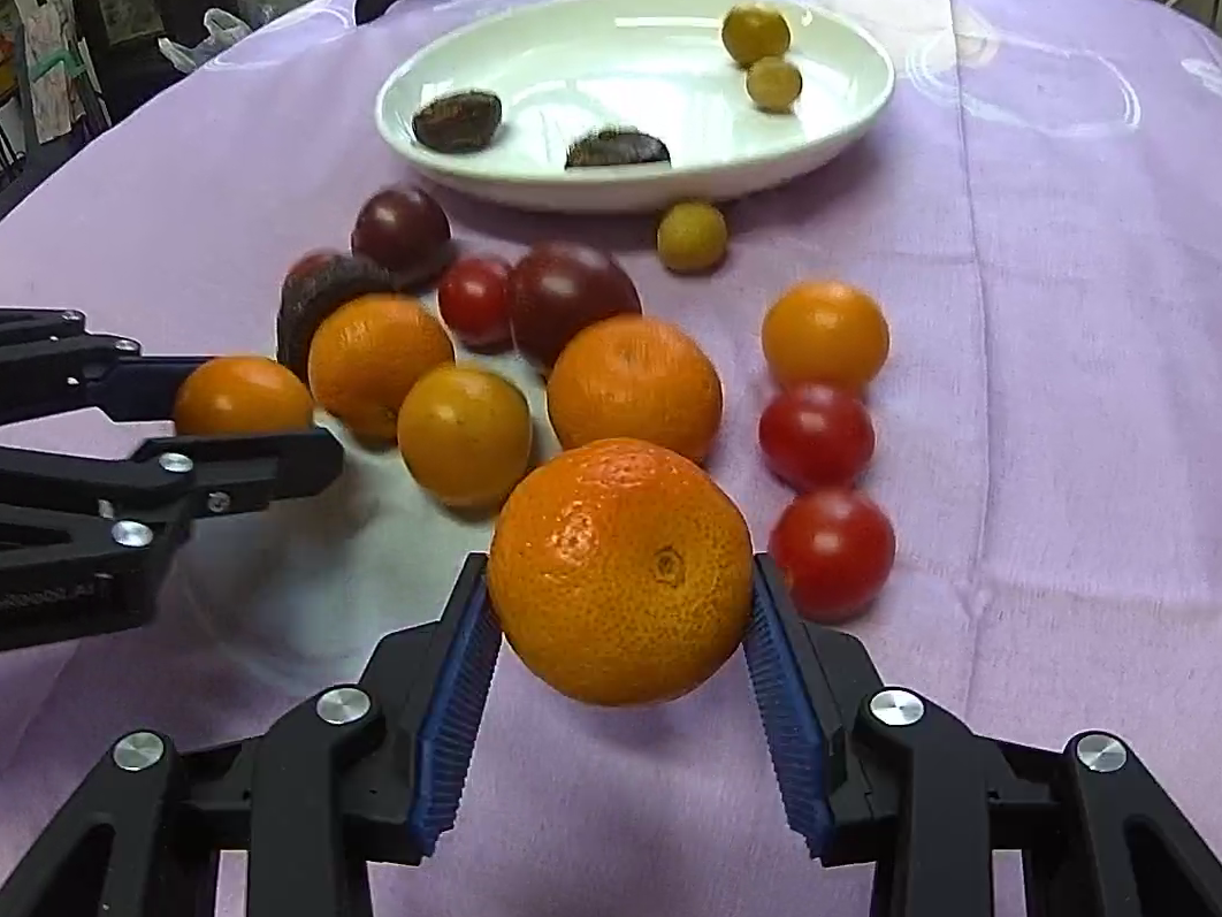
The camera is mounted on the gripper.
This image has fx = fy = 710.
### Hey, how wide's the dimpled mandarin? No need to be exact. Say it as you would aloud.
four centimetres

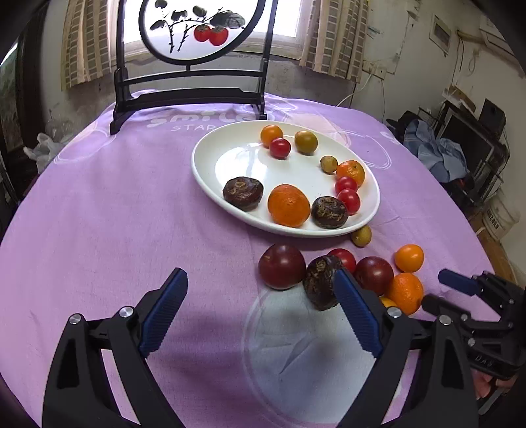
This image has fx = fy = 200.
### Hey, how wide's the dark plum? No need to be exact. Say it as you would aloud.
four centimetres

